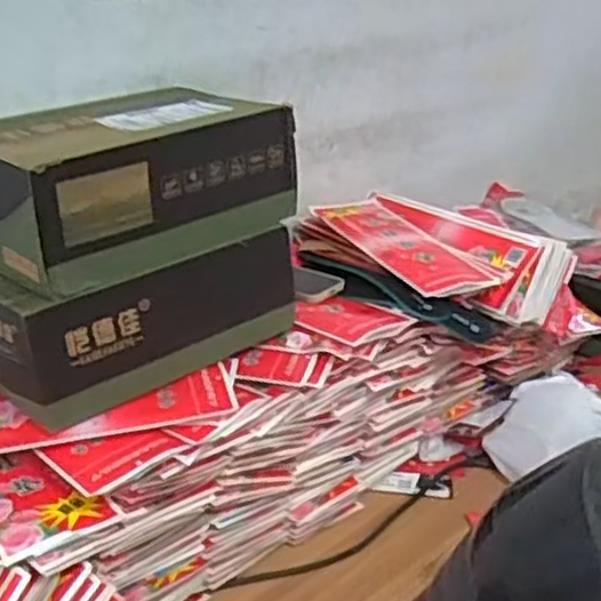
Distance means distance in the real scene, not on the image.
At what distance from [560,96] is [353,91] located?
615 mm

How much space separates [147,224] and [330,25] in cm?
55.1

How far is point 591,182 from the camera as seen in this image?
6.106 feet

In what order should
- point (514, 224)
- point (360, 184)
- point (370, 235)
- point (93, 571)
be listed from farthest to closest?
1. point (514, 224)
2. point (360, 184)
3. point (370, 235)
4. point (93, 571)

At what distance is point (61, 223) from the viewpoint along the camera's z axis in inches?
28.62

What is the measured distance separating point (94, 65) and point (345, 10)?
42.6 cm

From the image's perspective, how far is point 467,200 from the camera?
162.4 centimetres

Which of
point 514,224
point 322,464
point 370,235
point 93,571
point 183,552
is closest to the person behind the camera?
point 93,571

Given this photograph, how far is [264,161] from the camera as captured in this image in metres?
0.869

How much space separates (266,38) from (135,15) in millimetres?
215

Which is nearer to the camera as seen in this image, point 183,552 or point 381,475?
point 183,552

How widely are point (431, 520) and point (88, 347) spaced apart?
49.0 cm

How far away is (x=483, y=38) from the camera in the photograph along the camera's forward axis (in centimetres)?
145.1

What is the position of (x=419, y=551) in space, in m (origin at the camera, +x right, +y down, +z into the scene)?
(0.139, 0.292, 0.951)

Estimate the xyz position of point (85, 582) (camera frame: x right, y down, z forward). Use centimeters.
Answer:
(-19.7, 25.8, 74.3)

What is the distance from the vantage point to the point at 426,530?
0.990 metres

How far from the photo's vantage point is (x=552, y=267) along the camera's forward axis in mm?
1209

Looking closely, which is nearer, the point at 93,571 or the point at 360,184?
the point at 93,571

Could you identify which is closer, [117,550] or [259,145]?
[117,550]

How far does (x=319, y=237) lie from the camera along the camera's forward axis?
3.938ft

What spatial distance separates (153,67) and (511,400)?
0.673 meters

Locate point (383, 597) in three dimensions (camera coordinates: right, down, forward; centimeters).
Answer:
(8.9, 32.0, 88.0)

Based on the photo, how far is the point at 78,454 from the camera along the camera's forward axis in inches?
30.54
